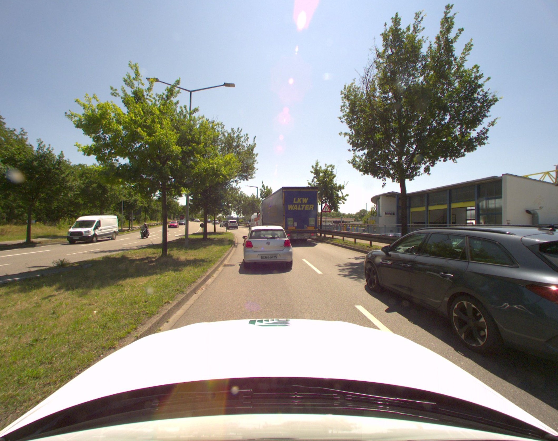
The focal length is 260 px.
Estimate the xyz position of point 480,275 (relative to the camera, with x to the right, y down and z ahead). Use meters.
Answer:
(2.26, 0.62, 3.00)

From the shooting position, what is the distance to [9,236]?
24.0 metres

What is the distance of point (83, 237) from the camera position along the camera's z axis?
21.1m

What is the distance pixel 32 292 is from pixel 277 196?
14.2 m

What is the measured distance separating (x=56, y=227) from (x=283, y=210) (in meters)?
38.1

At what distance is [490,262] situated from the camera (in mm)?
3021

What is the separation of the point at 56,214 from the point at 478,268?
175 feet

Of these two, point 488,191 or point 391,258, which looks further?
point 488,191

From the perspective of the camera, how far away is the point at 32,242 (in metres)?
19.8

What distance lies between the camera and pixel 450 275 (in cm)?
341

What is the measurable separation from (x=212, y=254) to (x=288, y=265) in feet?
14.3

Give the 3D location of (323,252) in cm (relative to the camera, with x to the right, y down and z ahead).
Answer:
(218, 158, 1269)

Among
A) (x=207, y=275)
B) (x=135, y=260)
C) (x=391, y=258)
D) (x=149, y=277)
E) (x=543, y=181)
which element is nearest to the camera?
(x=391, y=258)

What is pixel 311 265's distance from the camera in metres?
8.90

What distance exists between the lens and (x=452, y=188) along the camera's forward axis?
27218mm

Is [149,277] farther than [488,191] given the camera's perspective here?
No

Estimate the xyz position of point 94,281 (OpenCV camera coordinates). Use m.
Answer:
(-4.70, 1.53, 6.21)

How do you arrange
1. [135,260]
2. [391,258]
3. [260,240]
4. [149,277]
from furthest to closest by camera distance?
[135,260], [260,240], [149,277], [391,258]

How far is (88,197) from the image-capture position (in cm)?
2803

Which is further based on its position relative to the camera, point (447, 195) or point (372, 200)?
point (372, 200)

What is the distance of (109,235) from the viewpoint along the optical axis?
24664 millimetres

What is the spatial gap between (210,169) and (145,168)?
295cm

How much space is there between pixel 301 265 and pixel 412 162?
7165 mm
